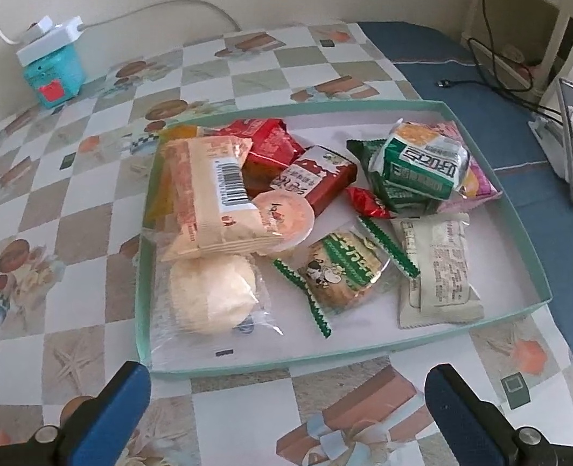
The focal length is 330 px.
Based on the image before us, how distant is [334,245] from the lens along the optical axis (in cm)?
22.1

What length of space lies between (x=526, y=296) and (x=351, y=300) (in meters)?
0.151

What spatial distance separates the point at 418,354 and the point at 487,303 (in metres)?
0.072

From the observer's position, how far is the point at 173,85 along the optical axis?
1.297 ft

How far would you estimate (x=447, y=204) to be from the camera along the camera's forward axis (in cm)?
24.1

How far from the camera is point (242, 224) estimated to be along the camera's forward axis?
0.176 metres

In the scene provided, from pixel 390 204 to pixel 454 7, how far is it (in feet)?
1.845

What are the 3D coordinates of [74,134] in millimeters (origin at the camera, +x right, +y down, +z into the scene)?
(-275, -136, 358)

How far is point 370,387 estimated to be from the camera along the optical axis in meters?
0.188

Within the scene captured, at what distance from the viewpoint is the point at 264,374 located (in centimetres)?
19.7

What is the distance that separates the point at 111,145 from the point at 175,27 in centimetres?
26.5

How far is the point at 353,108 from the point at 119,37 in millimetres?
412

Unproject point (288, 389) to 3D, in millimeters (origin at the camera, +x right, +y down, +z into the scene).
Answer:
(2, 97, 191)

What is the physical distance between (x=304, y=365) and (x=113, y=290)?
6.22 inches

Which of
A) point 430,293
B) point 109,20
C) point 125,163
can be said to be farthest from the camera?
point 109,20

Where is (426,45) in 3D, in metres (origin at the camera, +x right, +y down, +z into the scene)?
(0.231, -0.319, 0.455)

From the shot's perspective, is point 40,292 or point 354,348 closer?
point 354,348

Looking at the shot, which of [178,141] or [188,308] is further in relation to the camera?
[178,141]

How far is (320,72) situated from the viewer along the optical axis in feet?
1.280

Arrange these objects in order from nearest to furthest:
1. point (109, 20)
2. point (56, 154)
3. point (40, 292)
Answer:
point (40, 292) → point (56, 154) → point (109, 20)

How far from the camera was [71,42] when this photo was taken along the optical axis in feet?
1.149

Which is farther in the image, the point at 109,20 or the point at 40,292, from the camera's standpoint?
the point at 109,20

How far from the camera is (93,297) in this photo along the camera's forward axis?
0.231m
